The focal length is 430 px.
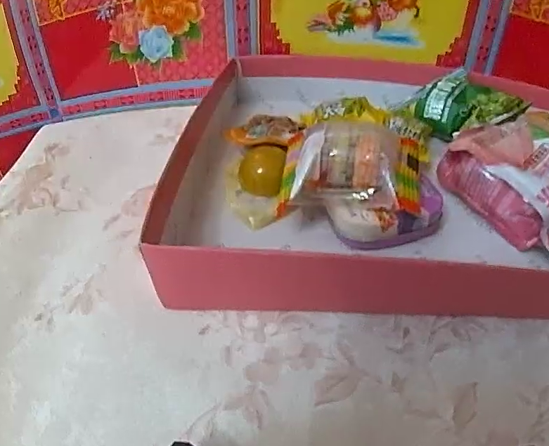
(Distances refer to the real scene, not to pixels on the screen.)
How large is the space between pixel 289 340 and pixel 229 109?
157 millimetres

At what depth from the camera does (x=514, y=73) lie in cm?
24.1

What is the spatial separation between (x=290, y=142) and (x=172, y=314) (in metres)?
0.091

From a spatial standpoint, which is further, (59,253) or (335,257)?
(59,253)

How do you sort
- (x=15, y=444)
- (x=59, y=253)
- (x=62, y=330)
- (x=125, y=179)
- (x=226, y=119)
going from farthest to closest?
(x=226, y=119) → (x=125, y=179) → (x=59, y=253) → (x=62, y=330) → (x=15, y=444)

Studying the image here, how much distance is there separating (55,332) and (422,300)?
13.9 centimetres

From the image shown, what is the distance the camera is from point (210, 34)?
252 millimetres

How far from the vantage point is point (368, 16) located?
0.235m

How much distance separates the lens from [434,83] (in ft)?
0.771

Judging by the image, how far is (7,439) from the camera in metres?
0.117

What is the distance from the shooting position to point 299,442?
11.4 cm

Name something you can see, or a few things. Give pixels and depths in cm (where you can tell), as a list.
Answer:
- pink box (439, 287): 13.2 cm
- purple tin (390, 218): 16.0 cm
- desk (39, 345): 14.6 cm
- clear wafer packet (349, 168)
- pink pouch (517, 183): 15.7 cm
- yellow ball-shaped sweet (261, 173): 18.6 cm

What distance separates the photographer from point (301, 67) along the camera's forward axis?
25.8 cm

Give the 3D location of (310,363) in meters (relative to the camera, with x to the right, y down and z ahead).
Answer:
(0.011, 0.046, 0.134)

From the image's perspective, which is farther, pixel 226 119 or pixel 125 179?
pixel 226 119

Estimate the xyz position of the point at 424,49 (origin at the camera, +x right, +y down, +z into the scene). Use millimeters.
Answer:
(87, -114, 244)

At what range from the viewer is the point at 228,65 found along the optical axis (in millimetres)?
248

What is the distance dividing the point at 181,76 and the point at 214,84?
0.060m
